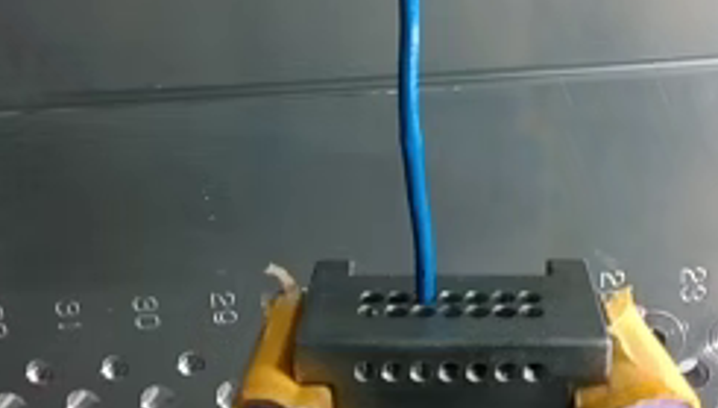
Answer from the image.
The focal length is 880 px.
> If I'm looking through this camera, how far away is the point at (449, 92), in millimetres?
Around 211 millimetres.
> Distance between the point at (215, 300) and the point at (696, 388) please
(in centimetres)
Around 12.7 centimetres.
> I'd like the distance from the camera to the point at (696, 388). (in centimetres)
Around 22.4 centimetres.
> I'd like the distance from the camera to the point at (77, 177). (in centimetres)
Around 22.6 centimetres.
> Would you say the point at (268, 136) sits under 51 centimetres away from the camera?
Yes.
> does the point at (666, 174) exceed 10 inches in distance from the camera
No.
